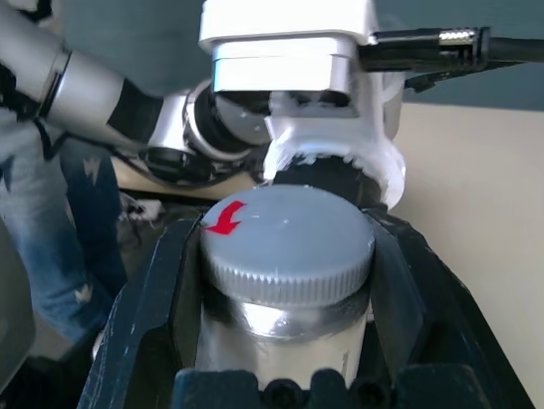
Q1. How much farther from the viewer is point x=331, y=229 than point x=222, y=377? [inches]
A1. 1.9 in

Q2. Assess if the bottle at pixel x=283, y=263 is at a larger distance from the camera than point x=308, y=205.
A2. no

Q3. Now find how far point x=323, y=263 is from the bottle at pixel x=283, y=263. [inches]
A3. 0.4 in

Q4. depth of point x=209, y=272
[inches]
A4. 4.2 in

